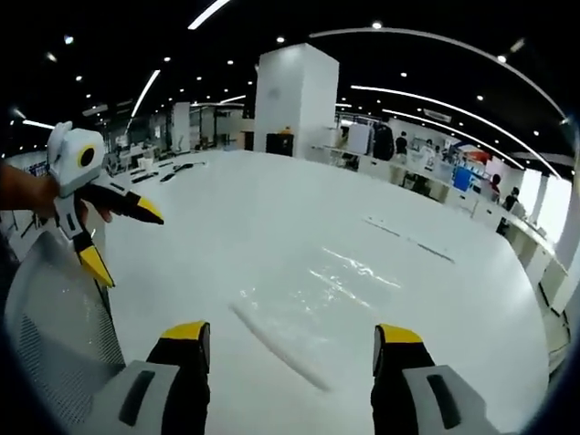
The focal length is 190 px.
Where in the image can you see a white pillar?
(290, 95)

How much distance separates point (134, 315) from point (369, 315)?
34.0cm

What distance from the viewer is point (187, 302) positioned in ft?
0.739

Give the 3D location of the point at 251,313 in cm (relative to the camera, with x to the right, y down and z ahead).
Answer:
(-5.1, 12.5, 22.6)

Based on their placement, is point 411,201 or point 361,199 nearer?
point 361,199

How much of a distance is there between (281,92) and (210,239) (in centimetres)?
290.1

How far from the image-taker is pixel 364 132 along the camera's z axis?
220.4 centimetres

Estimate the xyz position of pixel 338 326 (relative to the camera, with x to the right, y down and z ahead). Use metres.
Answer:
(0.063, 0.140, 0.214)

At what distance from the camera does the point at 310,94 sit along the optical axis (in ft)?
7.964

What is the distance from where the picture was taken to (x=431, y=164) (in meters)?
2.051

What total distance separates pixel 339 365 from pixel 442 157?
6.754 m

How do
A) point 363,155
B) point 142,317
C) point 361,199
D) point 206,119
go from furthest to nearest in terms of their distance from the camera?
1. point 206,119
2. point 363,155
3. point 361,199
4. point 142,317

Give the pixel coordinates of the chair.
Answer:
(52, 336)

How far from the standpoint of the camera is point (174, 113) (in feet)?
15.635

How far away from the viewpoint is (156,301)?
0.213 metres

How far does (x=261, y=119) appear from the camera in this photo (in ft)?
9.402

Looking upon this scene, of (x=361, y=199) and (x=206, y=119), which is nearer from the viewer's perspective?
(x=361, y=199)

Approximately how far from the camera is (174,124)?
4914 millimetres

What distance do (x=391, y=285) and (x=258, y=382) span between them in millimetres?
261
